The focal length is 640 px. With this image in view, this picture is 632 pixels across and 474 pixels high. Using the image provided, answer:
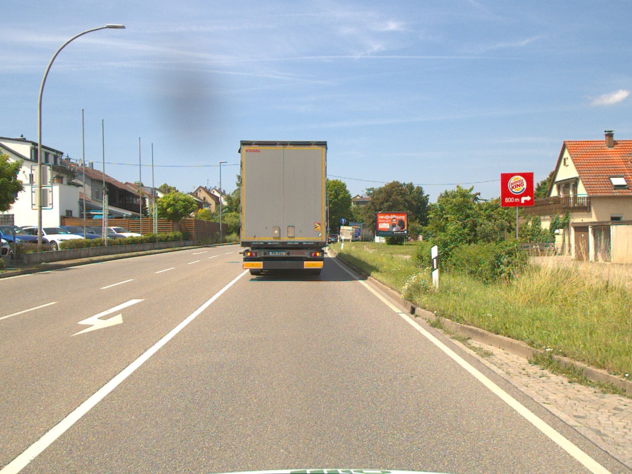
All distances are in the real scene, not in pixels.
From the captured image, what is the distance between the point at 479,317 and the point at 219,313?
15.5 feet

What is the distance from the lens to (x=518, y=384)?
21.3 feet

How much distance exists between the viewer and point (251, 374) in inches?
269

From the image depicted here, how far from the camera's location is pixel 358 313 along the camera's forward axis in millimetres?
11833

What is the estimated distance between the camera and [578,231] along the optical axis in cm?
4413

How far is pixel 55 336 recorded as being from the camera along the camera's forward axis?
8.99 metres

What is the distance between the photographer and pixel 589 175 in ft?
173

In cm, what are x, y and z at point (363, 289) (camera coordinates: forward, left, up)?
(1637, -121, -129)

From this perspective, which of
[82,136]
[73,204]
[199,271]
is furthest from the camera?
[73,204]

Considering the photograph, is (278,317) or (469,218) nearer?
(278,317)

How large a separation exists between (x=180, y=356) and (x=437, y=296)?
5.62m

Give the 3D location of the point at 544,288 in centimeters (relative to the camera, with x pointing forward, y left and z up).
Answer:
(1069, -381, -81)

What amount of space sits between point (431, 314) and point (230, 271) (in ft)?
42.4

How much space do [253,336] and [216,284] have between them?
8.47 m

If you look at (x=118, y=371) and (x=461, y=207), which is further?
(x=461, y=207)

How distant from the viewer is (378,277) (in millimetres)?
18218

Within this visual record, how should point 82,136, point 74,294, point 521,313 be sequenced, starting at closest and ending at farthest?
point 521,313 → point 74,294 → point 82,136

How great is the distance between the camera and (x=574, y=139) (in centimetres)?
5596

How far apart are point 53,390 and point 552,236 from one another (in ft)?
166

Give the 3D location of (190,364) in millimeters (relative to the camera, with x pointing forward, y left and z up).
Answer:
(7423, 1458, -1414)

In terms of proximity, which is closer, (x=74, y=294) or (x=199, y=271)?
(x=74, y=294)

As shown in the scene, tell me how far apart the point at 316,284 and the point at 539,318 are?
9327 mm

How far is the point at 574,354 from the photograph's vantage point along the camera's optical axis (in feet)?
23.9
